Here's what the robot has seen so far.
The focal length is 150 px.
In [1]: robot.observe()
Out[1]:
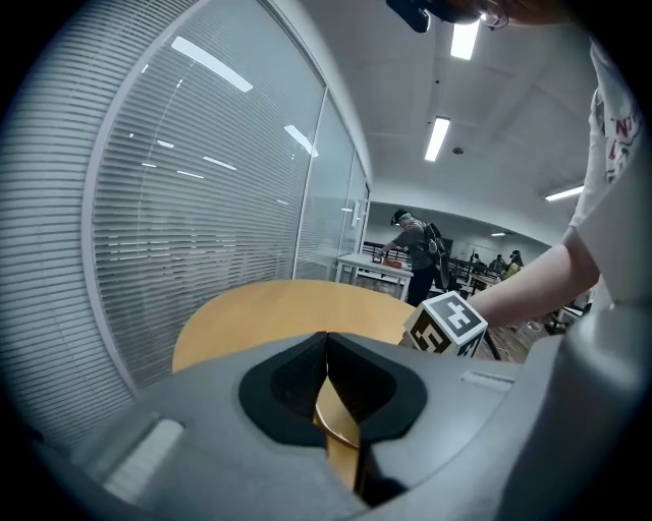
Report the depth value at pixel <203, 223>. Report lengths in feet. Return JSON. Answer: {"result_ft": 1.7}
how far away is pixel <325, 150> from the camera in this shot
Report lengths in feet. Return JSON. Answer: {"result_ft": 4.2}
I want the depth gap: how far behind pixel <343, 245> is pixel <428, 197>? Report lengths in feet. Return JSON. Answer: {"result_ft": 3.3}
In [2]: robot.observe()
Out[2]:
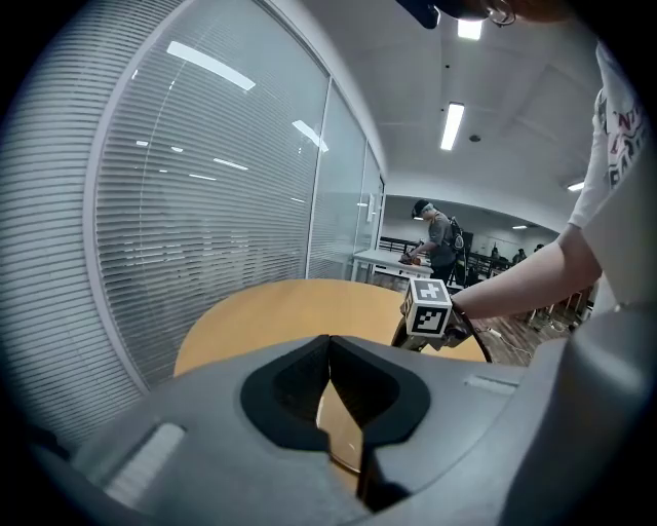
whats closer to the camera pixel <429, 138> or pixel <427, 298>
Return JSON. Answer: {"result": "pixel <427, 298>"}
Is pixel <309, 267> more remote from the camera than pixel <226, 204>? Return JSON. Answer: {"result": true}
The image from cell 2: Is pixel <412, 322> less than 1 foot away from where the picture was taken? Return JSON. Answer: {"result": true}
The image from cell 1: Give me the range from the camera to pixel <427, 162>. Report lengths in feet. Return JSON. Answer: {"result_ft": 10.7}
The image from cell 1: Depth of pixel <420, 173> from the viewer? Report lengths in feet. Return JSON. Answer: {"result_ft": 11.3}
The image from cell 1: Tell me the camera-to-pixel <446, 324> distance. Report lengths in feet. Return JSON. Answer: {"result_ft": 0.4}
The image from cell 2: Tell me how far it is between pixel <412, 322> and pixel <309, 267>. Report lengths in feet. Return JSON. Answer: {"result_ft": 3.4}
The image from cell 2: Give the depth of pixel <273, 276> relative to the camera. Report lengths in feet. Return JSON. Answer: {"result_ft": 3.0}
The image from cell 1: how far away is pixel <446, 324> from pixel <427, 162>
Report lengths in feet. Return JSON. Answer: {"result_ft": 15.9}
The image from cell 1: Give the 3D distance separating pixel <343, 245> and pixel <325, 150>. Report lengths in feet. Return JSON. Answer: {"result_ft": 4.9}
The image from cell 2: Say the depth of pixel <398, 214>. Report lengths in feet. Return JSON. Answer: {"result_ft": 14.3}
